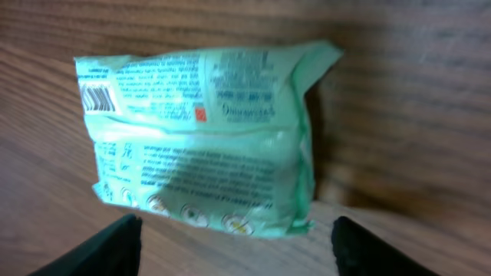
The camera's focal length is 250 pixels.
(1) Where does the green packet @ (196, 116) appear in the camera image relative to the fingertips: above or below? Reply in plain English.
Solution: In the camera image, the green packet @ (196, 116) is above the fingertips.
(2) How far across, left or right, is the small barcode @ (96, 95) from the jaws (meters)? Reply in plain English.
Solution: Taken left-right from the claw, the small barcode @ (96, 95) is located 0.067 m to the left.
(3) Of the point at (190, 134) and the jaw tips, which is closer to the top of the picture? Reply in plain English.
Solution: The point at (190, 134) is closer to the top edge than the jaw tips.
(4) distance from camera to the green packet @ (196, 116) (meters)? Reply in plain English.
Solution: The depth of the green packet @ (196, 116) is 0.094 m.
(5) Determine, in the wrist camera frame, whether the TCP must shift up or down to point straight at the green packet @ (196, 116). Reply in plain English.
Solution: Per the wrist feed, pointing the jaws at the green packet @ (196, 116) needs a move up.
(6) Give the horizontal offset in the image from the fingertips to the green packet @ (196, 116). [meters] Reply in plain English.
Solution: The off-center distance of the green packet @ (196, 116) from the gripper centerline is 0.017 m to the left.
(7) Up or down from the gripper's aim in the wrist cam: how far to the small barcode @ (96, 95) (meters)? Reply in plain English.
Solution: To bring the jaws onto the small barcode @ (96, 95) vertically in the wrist view, the gripper should travel 0.042 m up.
